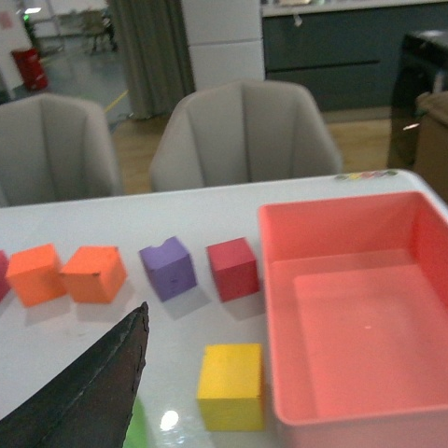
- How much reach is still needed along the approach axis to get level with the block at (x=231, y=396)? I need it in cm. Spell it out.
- fourteen centimetres
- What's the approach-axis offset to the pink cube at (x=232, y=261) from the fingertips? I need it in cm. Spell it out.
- thirty-four centimetres
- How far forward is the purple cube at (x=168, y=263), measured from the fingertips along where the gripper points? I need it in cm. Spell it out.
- thirty-five centimetres
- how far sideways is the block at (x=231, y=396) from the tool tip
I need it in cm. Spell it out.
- three centimetres to the left
